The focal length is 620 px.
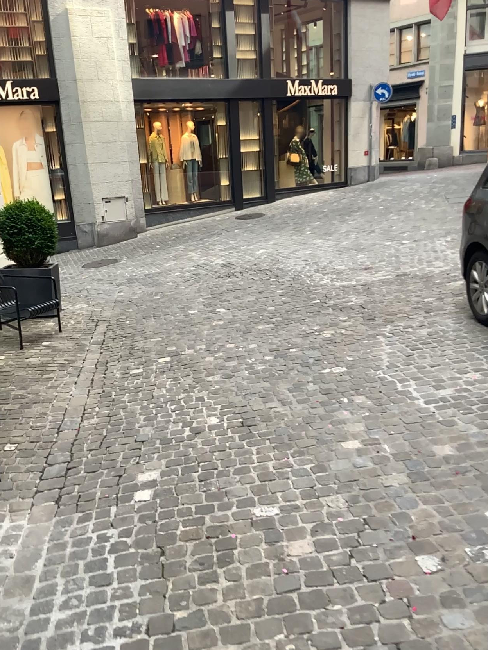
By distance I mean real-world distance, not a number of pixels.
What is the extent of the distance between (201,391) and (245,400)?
408 millimetres

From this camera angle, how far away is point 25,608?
89.7 inches

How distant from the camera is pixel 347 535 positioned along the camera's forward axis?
251 centimetres

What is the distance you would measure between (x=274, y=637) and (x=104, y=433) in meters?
2.09

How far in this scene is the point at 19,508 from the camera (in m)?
3.00

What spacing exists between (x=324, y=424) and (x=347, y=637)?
1667mm

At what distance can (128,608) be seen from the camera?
222cm

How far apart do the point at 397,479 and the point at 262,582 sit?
2.97 ft

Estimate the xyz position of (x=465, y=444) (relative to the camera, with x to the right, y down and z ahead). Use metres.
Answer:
(1.10, 0.60, 3.13)

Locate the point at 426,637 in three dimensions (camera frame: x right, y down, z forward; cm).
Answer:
(57, 98, 195)

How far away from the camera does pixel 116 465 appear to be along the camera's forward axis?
11.1 ft

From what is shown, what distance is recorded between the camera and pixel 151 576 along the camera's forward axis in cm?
239

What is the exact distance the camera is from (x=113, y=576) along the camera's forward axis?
95.1 inches

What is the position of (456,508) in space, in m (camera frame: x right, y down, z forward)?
(0.88, 0.76, 2.59)

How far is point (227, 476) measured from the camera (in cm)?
310

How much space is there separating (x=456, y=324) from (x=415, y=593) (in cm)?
322

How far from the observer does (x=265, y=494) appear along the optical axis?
9.49ft
